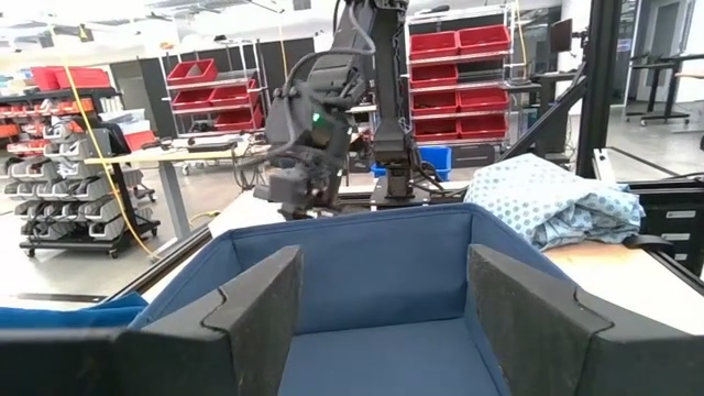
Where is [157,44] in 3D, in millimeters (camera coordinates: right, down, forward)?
(-2759, -2192, 4939)

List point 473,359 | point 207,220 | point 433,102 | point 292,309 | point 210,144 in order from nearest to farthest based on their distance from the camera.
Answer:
point 292,309
point 473,359
point 210,144
point 207,220
point 433,102

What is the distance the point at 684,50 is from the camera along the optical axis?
14.558 feet

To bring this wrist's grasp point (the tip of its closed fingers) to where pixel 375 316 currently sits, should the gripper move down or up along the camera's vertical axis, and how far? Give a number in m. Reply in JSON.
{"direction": "down", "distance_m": 0.112}

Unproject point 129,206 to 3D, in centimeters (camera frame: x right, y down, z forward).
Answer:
(-173.3, 4.0, 271.3)

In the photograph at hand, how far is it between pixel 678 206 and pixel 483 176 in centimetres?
37.4

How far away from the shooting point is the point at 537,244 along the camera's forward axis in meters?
0.537

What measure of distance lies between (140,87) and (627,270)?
5.875 m

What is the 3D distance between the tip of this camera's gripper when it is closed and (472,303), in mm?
305

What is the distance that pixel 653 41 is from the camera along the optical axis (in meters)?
4.575

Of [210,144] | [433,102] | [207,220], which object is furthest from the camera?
[433,102]

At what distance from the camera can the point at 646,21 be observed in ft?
14.972

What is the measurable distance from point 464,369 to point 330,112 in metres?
0.329

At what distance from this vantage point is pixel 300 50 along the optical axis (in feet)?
15.696

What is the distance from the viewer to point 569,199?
0.517 metres

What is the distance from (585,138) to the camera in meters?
0.664

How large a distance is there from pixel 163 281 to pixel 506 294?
1.981 feet

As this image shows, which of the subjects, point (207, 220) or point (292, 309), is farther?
point (207, 220)

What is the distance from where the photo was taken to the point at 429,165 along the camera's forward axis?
966 mm

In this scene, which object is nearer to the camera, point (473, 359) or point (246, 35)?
point (473, 359)

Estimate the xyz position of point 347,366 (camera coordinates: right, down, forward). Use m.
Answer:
(-0.008, 0.165, 0.354)

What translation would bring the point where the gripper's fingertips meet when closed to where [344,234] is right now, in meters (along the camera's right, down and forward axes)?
(-0.021, 0.018, 0.278)

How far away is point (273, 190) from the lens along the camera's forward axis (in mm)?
446

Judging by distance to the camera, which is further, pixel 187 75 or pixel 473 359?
pixel 187 75

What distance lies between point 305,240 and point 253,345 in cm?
32.1

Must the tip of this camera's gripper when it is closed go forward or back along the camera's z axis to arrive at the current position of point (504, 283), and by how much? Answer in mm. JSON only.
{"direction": "back", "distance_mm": 26}

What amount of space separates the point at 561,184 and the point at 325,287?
0.419 metres
